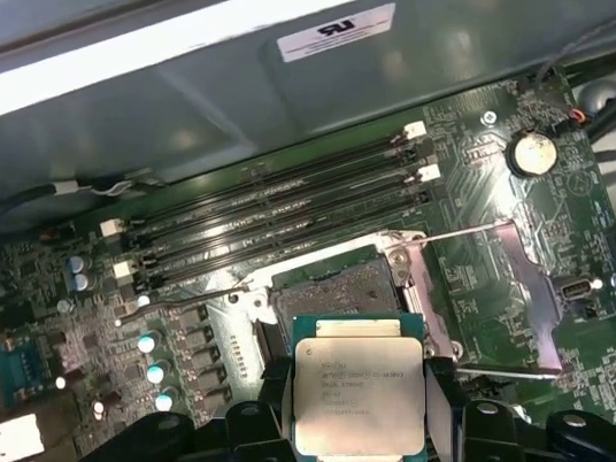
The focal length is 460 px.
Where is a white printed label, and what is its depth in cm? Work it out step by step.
Position in the image: (337, 31)
Edge pixels: (281, 51), (393, 15)
Apparent size = √((393 − 281)² + (51 − 15)²) = 118 px
True size ≈ 3.0 cm
Depth = focal length × true size / apparent size = 460 × 3.0 / 118 = 11.7 cm
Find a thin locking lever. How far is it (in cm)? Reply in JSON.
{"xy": [471, 229], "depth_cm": 22.3}
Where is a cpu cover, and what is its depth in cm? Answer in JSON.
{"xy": [538, 280], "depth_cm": 22.0}
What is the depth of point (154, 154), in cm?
18.3
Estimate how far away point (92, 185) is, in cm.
19.4
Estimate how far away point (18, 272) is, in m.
0.226
